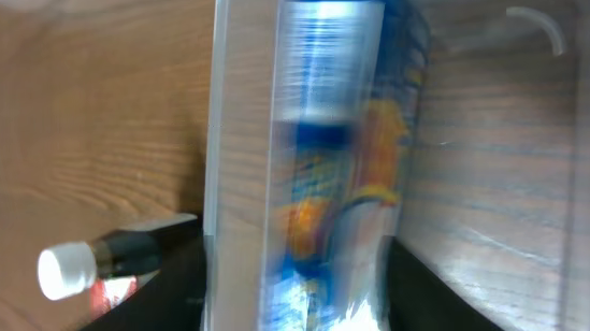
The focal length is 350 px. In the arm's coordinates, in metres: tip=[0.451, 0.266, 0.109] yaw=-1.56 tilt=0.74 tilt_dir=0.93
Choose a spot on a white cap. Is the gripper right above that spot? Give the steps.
White cap: pixel (67, 262)
Spot straight below the gripper: (422, 200)
Offset right in the picture ≈ -0.171 m
Offset up in the picture ≈ -0.040 m
Picture right, in the arm's axes = (cos(yaw), sin(yaw)) = (cos(-1.56), sin(-1.56)) = (0.011, -1.000)
Picture up, in the arm's axes = (-sin(yaw), cos(yaw)) = (1.000, 0.011)
Move = offset right × picture right + offset up × picture up = -0.171 × (0.011, -1.000) + (-0.040) × (1.000, 0.011) = (-0.042, 0.171) m
New position = tip + move = (0.451, 0.266) + (-0.042, 0.171) = (0.409, 0.437) m
Length of the move = √((-0.042)² + 0.171²) = 0.176 m
Lined up (within 0.02 m)? 0.176 ≥ 0.02, so no
